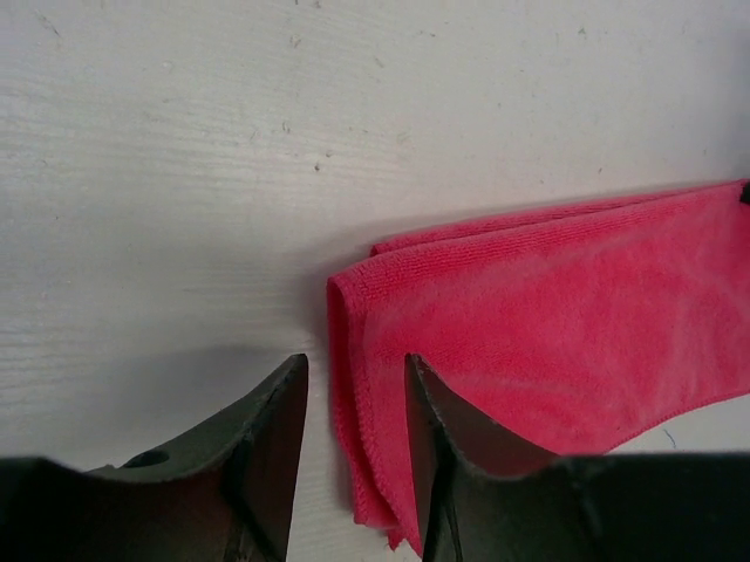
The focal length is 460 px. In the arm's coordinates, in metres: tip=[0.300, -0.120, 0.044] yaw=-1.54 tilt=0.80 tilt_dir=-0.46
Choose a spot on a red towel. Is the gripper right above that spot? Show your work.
Red towel: pixel (587, 322)
Going straight down, the gripper lands at: (317, 331)
Gap right in the picture ≈ 0.145 m
Gap up in the picture ≈ -0.008 m
Picture right, in the arm's axes = (cos(yaw), sin(yaw)) = (cos(-1.54), sin(-1.54)) = (0.031, -1.000)
Picture up, in the arm's axes = (-sin(yaw), cos(yaw)) = (1.000, 0.031)
Move = gap right · picture right + gap up · picture up = 0.145 · (0.031, -1.000) + (-0.008) · (1.000, 0.031) = (-0.004, -0.145) m
New position = tip + move = (0.300, -0.120) + (-0.004, -0.145) = (0.296, -0.265) m
Distance to move = √((-0.004)² + (-0.145)²) = 0.145 m
Lined up (within 0.02 m)? 0.145 ≥ 0.02, so no
